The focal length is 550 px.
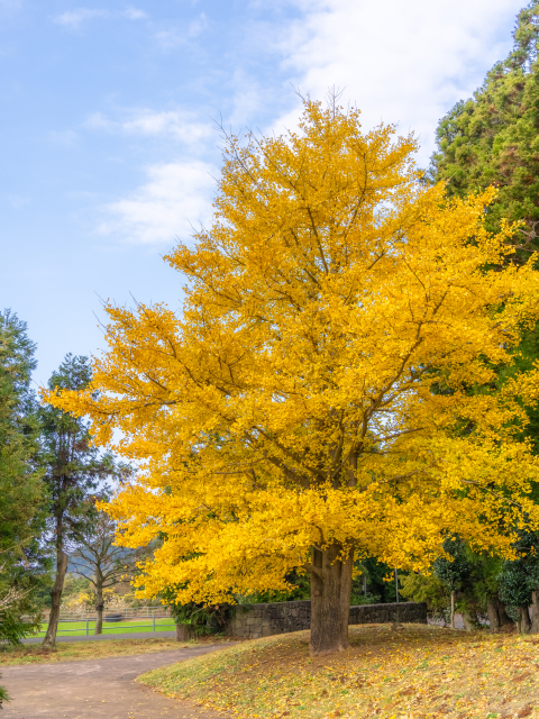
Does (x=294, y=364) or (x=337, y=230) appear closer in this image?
(x=294, y=364)

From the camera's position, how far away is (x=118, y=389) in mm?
7965

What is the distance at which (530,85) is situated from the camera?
1355 centimetres

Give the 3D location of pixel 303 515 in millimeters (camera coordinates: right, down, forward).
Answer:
(426, 1933, 6789)

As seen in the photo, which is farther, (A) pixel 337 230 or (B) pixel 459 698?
(A) pixel 337 230

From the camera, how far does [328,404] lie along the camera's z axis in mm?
7258

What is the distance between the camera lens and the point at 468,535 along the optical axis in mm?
8375

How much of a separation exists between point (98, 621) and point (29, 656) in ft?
21.6

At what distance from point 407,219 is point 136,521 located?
6354 millimetres

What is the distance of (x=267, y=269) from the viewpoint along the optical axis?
28.1ft

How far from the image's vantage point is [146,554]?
24.5 metres

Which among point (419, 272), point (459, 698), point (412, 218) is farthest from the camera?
point (412, 218)

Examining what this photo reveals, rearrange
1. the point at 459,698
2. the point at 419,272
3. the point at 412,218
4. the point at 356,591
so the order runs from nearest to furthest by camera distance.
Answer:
the point at 459,698 → the point at 419,272 → the point at 412,218 → the point at 356,591

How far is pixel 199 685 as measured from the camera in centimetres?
921

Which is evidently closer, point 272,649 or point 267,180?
point 267,180

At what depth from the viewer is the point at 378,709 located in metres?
5.93

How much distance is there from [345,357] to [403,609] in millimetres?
13321

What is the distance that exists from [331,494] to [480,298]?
3.37m

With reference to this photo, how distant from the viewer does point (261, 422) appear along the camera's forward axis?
7.45m

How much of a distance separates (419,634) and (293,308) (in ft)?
24.0

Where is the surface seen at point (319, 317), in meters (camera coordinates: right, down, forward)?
(0.79, -0.66, 8.59)

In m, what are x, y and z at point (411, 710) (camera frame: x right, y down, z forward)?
(1.45, 3.59, 5.59)

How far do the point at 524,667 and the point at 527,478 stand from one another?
8.24ft
